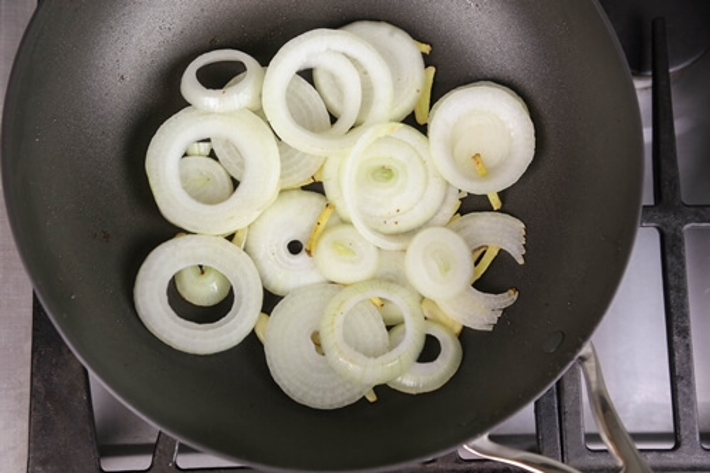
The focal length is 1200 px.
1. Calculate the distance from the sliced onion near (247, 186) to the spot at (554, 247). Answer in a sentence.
The Euclidean distance from the sliced onion near (247, 186) to the spot at (554, 247) measures 16.3 cm.
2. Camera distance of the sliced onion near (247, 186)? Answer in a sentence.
In this image, the depth of the sliced onion near (247, 186) is roughly 62.7 cm.
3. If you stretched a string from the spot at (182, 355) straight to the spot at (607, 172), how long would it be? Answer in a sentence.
The estimated distance from the spot at (607, 172) to the spot at (182, 355) is 23.7 cm.
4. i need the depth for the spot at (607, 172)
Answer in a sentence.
The estimated depth of the spot at (607, 172) from the camera is 61.6 cm.
